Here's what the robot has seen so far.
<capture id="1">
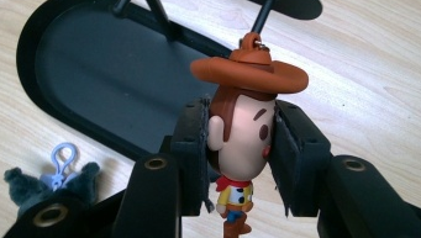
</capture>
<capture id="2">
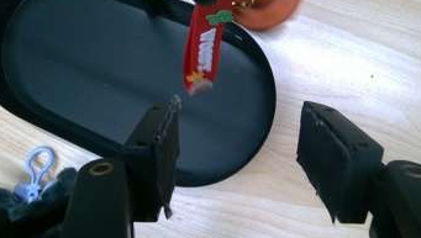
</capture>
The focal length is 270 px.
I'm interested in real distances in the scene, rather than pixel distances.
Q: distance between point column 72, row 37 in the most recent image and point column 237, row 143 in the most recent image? 0.201 m
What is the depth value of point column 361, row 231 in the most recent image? 0.237 m
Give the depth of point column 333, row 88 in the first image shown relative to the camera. 0.308 m
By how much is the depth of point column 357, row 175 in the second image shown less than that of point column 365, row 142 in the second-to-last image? 0.230 m
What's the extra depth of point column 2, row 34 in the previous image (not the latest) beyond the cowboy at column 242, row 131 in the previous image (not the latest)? 0.250 m
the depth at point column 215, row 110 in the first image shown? 0.093 m
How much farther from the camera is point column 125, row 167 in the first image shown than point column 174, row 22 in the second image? 0.055 m
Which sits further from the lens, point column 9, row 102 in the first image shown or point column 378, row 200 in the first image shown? Point column 9, row 102 in the first image shown
